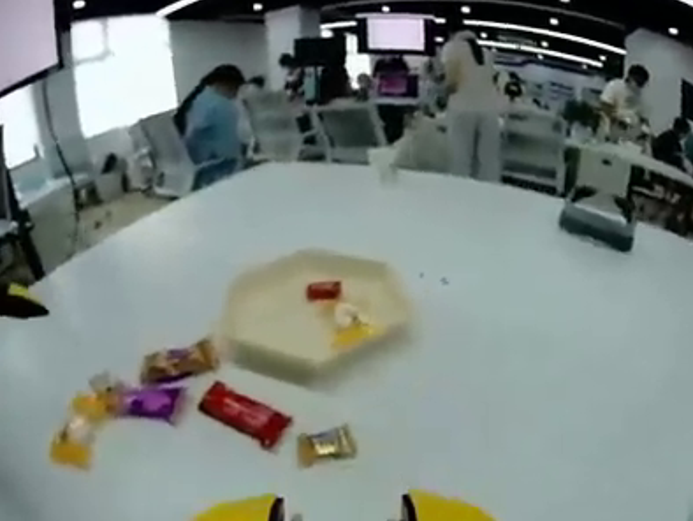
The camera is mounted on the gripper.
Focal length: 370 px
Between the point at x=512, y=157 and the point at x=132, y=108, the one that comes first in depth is the point at x=512, y=157.
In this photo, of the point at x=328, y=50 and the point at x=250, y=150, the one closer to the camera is the point at x=250, y=150.
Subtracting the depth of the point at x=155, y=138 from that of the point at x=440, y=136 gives 1.9 feet.
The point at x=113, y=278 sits 1.8 feet from the camera.
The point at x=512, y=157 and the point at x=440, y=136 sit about 1.9 feet from each other.
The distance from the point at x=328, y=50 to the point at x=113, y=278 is 12.1 feet.
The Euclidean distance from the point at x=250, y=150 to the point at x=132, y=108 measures 10.3 feet.
